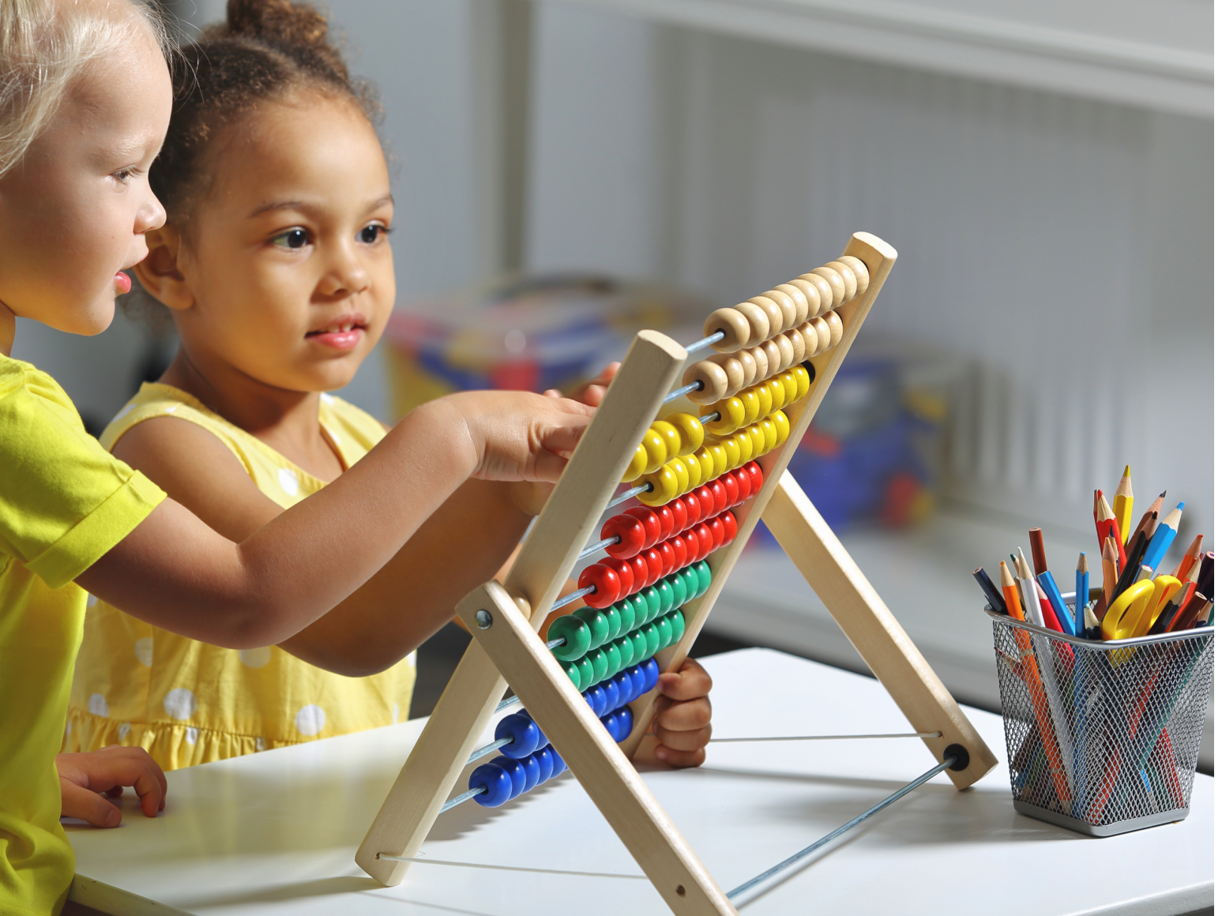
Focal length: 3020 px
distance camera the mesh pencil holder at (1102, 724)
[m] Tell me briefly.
1.38 m or so.
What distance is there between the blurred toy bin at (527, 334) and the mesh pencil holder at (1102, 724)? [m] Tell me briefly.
About 1.45 m.
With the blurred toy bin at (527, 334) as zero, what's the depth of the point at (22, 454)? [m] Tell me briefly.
Close to -1.54 m.
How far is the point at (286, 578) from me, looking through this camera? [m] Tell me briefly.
It's about 1.29 m away.
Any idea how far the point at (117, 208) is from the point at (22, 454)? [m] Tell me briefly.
About 0.12 m apart.
